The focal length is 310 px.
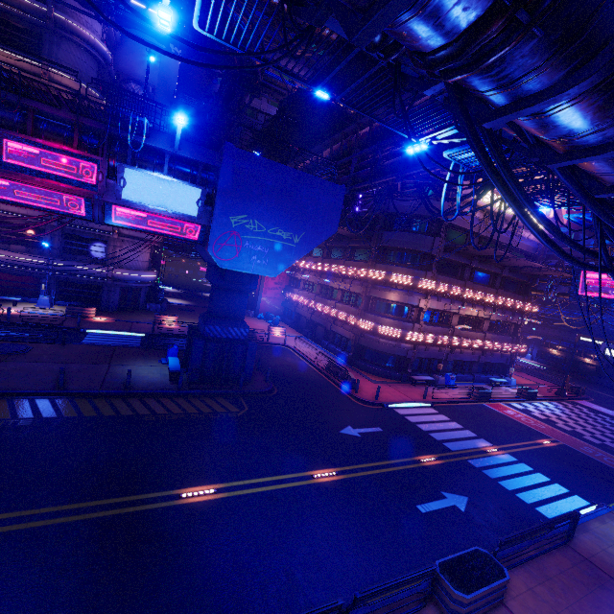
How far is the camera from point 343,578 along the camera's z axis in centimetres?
864

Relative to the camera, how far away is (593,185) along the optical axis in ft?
17.0

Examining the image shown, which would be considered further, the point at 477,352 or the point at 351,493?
the point at 477,352

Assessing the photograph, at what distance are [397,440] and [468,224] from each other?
69.0 ft

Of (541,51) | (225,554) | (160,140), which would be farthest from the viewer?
(160,140)

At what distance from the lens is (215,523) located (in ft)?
31.4

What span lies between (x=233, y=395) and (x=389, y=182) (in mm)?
15890

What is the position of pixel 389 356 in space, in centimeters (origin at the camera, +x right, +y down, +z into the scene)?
(759, 457, 2841)

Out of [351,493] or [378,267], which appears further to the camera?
[378,267]

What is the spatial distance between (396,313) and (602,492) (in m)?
16.7

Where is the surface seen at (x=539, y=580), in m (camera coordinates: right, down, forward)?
(7.27, 8.56, 9.59)

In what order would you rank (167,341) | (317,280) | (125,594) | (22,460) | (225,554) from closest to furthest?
(125,594) < (225,554) < (22,460) < (167,341) < (317,280)

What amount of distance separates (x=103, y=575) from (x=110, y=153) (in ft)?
50.0

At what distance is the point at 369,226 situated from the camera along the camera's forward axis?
103ft

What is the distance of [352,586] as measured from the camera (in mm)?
8445

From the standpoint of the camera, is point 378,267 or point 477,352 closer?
point 378,267

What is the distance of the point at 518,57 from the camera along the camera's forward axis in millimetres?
2912

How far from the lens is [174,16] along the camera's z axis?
60.2 ft

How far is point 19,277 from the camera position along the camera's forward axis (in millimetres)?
29109

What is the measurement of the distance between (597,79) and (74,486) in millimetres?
14713

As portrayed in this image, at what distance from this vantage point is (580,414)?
2933 centimetres

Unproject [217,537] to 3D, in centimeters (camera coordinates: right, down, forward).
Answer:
(-266, 685, 911)

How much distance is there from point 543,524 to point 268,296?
39.4 metres
